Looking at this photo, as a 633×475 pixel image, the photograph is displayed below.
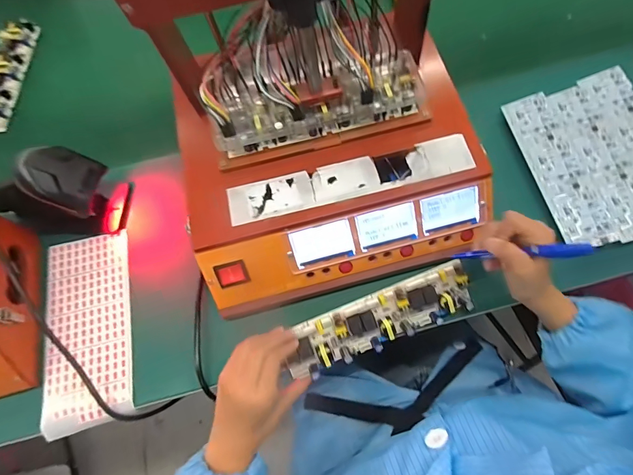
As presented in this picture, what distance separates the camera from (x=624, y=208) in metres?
0.458

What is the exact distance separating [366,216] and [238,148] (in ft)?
0.559

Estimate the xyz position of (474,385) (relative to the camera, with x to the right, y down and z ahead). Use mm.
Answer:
(239, 221, 545)

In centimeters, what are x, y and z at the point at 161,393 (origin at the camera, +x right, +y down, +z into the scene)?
(-19.3, 19.7, 49.5)

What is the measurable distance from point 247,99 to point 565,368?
477mm

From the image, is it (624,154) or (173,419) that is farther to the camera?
(173,419)

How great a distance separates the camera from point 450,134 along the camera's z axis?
1.491 feet

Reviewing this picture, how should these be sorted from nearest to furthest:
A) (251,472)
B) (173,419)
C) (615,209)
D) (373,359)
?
(251,472), (615,209), (373,359), (173,419)

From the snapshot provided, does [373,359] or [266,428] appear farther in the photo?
[373,359]

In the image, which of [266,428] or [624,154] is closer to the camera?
[266,428]

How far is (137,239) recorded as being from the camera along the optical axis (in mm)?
550

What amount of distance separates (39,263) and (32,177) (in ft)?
0.496

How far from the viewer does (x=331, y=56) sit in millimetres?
435

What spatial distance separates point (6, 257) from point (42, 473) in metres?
0.819

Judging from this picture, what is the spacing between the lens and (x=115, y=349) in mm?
503

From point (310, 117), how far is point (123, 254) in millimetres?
330

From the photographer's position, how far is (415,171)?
17.68 inches

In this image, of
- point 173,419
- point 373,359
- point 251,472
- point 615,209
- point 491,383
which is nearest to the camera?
point 251,472

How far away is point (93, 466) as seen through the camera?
3.747 ft

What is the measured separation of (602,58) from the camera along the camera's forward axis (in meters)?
0.805

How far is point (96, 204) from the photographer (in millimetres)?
574

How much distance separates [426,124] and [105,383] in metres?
0.506

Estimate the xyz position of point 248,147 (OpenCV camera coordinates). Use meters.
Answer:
(-0.079, -0.108, 0.458)
